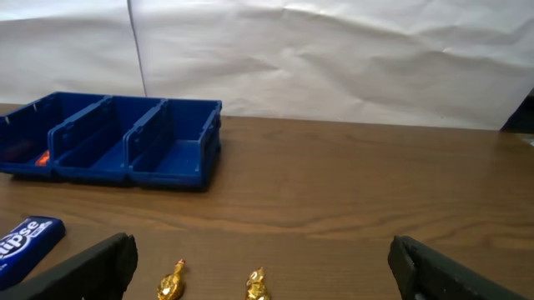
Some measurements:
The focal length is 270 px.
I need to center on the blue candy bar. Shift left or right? left
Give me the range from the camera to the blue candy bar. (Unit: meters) 0.273
